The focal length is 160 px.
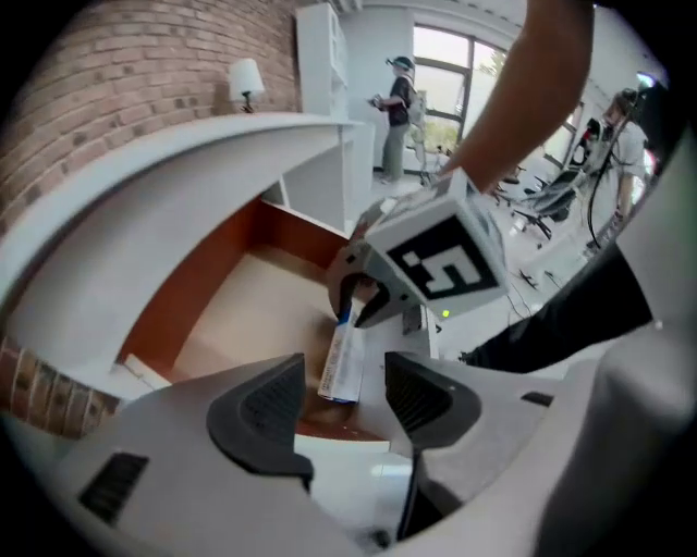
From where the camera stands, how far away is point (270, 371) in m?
0.065

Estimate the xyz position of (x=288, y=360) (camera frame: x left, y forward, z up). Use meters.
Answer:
(0.033, 0.081, -0.045)

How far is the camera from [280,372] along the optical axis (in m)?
0.067

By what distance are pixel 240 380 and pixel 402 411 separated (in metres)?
0.082

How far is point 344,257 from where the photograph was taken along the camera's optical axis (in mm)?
179

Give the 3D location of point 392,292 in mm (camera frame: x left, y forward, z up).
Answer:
(-45, 164, -14)

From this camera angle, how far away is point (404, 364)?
0.075 metres

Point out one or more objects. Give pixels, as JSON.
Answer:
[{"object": "drawer", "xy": [197, 284]}, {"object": "brick wall", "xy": [143, 76]}, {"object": "lamp", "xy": [246, 78]}]

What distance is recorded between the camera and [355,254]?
0.168 meters

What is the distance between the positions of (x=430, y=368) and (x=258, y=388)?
72mm

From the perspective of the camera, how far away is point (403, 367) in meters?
0.074

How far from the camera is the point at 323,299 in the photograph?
1.032ft

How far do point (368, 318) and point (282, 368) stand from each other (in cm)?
14.6

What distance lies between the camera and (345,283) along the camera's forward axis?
0.660ft
